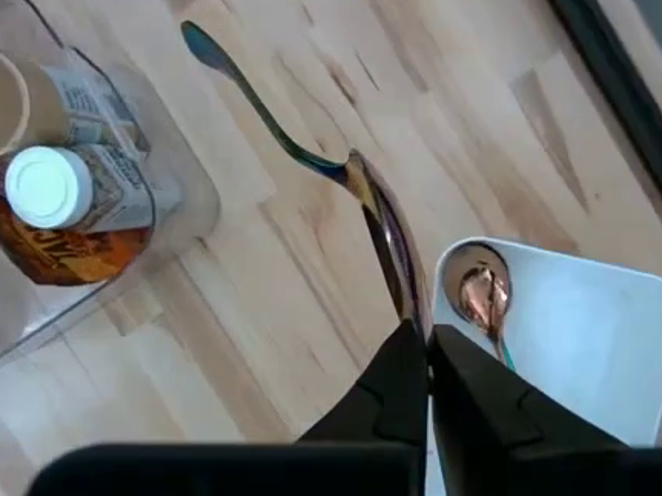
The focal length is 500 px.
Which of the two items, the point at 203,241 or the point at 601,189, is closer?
the point at 601,189

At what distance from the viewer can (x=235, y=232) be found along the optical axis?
0.390m

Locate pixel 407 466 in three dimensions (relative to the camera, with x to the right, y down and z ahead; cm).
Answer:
(0.5, 1.5, 3.4)

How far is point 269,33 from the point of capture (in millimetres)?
370

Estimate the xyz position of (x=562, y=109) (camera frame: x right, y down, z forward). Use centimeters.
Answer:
(15.9, -9.5, 32.8)

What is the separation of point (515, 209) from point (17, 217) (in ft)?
1.022

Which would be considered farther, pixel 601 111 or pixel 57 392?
pixel 57 392

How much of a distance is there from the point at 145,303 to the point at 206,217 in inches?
3.51

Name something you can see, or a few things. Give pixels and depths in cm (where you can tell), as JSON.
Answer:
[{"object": "copper spoon", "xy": [478, 292], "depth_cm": 31.2}, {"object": "thin iridescent utensil", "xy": [295, 146]}, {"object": "white-capped bottle", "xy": [51, 188], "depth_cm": 29.1}]

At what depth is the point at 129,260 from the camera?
0.377 metres

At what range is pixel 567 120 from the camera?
32.8 centimetres

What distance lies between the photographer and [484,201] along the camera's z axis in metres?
0.345

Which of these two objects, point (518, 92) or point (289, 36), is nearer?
point (518, 92)

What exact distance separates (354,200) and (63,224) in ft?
0.596

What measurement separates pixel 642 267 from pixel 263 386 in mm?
294

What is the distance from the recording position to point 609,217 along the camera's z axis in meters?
0.327

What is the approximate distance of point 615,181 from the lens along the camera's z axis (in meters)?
0.324

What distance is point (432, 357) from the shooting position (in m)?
0.087
